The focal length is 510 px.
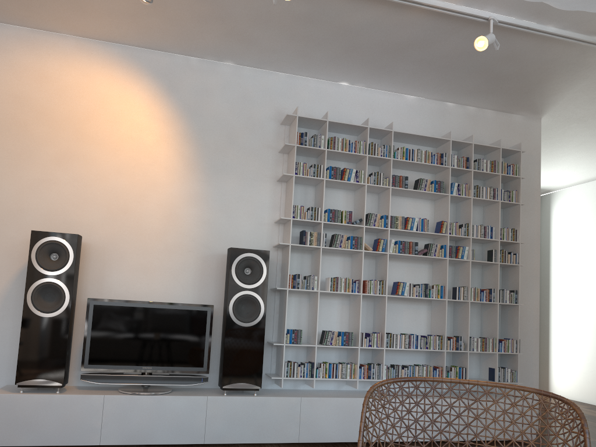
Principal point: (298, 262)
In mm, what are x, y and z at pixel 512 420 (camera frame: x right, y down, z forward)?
(685, 505, 1643)

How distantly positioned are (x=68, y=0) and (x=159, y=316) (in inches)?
82.8

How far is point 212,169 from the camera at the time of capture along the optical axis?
3.88 metres

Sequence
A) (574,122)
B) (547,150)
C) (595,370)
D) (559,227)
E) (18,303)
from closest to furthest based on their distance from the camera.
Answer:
1. (18,303)
2. (574,122)
3. (547,150)
4. (595,370)
5. (559,227)

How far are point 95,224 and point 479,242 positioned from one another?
3.05 meters

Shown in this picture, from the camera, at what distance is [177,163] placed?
150 inches

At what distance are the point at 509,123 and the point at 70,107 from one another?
143 inches

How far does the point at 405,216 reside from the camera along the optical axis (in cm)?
427

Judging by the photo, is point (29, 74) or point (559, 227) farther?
point (559, 227)

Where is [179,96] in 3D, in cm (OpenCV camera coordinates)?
(-89, -124, 385)

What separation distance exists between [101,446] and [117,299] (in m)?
0.97

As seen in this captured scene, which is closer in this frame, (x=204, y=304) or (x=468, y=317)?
(x=204, y=304)

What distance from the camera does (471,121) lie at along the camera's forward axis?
14.8ft

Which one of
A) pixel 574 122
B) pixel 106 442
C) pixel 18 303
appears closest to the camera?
pixel 106 442

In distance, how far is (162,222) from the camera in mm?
3748

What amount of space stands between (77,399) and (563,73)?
13.4 ft

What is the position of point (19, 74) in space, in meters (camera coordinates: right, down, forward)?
(-1.93, -1.30, 3.57)

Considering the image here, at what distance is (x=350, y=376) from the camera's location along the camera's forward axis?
3817 millimetres

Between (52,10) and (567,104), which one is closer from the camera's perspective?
(52,10)

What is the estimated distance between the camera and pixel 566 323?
670 cm

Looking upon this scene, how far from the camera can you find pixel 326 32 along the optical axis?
3460 mm

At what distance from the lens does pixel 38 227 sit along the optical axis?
139 inches

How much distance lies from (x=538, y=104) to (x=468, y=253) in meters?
1.46
